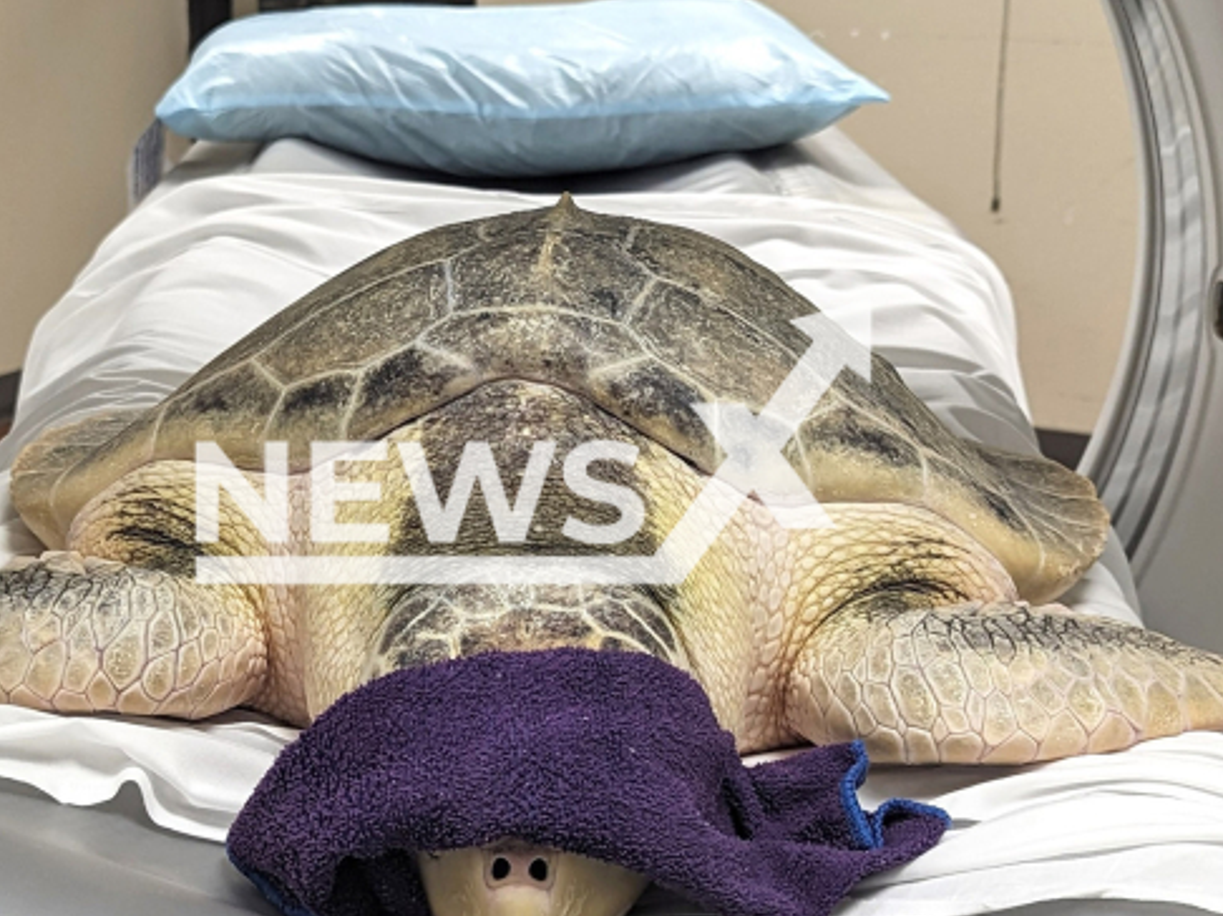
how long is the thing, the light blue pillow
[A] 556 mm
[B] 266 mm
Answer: [A] 556 mm
